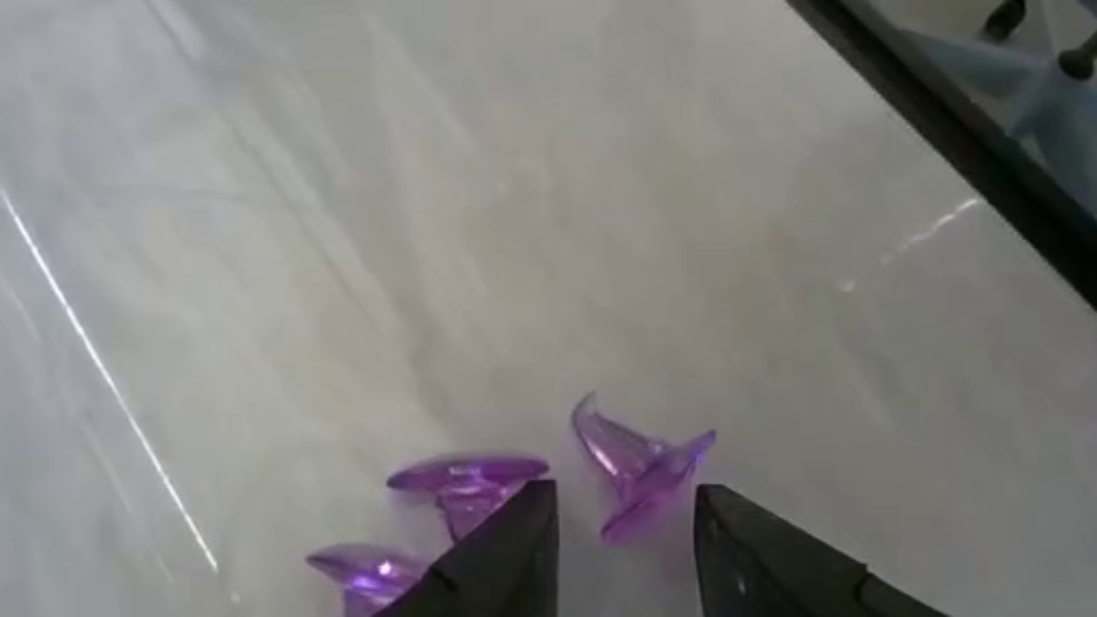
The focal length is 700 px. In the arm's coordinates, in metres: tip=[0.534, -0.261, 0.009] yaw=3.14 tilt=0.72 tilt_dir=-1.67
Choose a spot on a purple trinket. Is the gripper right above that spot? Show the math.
Purple trinket: at (622, 483)
Where the gripper would land: (628, 515)
Gap right in the picture ≈ -0.001 m
Gap up in the picture ≈ 0.005 m
Picture right, in the arm's axes = (cos(yaw), sin(yaw)) = (cos(3.14), sin(3.14)) = (-1.000, 0.002)
Picture up, in the arm's axes = (-sin(yaw), cos(yaw)) = (-0.002, -1.000)
Move = gap right · picture right + gap up · picture up = -0.001 · (-1.000, 0.002) + 0.005 · (-0.002, -1.000) = (0.001, -0.005) m
Goal = tip + move = (0.534, -0.261) + (0.001, -0.005) = (0.535, -0.266) m
Length of the move = √(0.001² + (-0.005)²) = 0.005 m
Lined up (within 0.02 m)? 0.005 < 0.02, so yes
